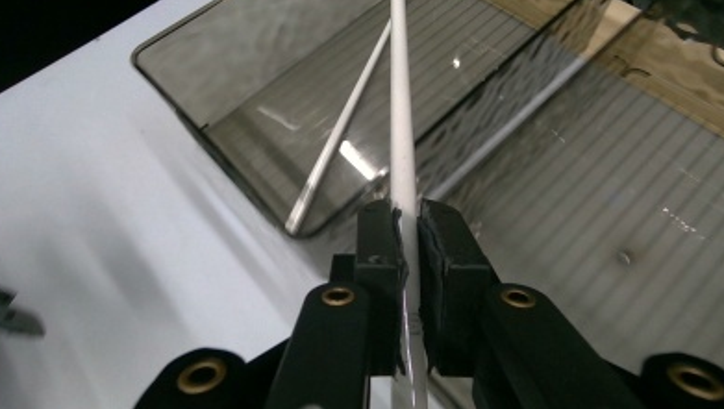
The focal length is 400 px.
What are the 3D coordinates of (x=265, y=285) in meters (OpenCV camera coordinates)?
(-0.057, 0.048, 0.238)

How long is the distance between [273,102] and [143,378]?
0.194 m

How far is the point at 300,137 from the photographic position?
0.280 meters

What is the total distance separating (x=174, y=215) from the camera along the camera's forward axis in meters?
0.265

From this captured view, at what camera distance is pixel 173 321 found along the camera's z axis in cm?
23.5

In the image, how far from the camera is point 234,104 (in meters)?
0.295

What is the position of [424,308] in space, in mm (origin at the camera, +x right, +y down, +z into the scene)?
(14, 22, 87)

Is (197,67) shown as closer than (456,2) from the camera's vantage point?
Yes

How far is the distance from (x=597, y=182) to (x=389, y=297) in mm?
219

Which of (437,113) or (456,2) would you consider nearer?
(437,113)

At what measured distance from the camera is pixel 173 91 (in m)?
0.254

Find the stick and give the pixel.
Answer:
(400, 100)

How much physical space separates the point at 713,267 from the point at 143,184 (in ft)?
1.150

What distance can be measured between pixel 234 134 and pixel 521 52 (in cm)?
19.4

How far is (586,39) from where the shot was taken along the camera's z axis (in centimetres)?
27.2

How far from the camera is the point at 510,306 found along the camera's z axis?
0.067 metres

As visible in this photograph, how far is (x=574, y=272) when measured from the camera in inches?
8.71
